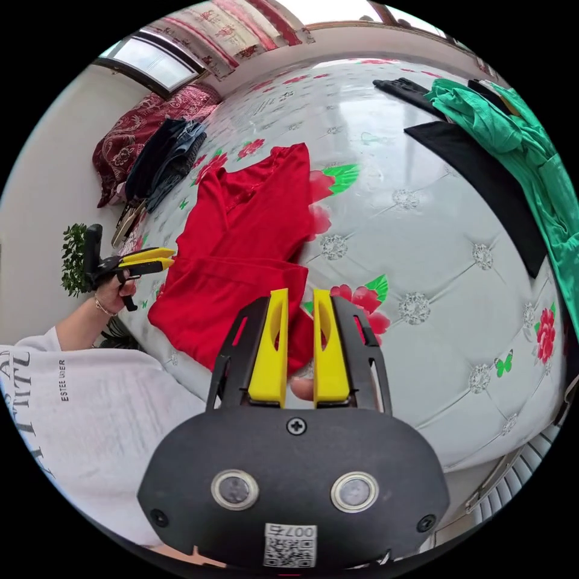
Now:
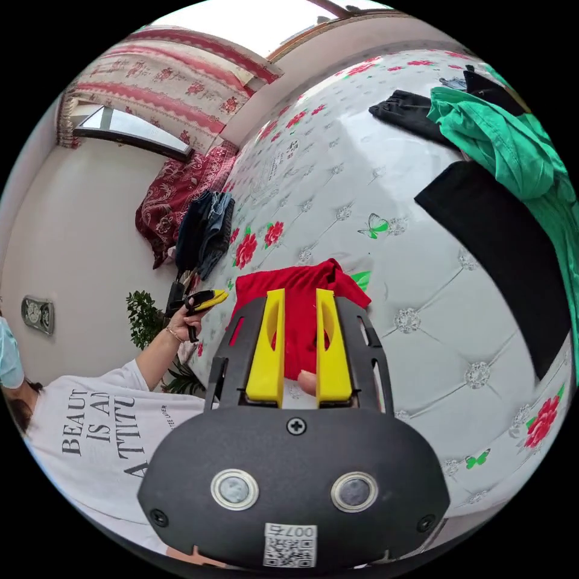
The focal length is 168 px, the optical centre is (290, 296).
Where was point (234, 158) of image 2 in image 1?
[215, 106]
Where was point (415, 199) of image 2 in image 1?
[404, 130]
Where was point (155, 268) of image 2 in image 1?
[99, 206]
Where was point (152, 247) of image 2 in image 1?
[102, 183]
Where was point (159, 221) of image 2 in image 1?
[118, 152]
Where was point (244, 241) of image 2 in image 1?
[211, 161]
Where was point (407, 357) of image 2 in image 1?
[409, 229]
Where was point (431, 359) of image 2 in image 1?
[434, 232]
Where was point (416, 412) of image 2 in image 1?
[432, 291]
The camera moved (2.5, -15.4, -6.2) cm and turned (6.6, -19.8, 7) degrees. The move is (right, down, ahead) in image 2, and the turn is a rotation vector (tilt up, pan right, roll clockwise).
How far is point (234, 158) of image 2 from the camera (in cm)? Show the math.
In image 1: (215, 106)
Lens distortion: too large to triangulate
Depth by eye: about 122.4 cm
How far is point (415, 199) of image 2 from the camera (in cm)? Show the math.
In image 1: (404, 130)
Lens distortion: too large to triangulate
Depth by eye: about 18.8 cm
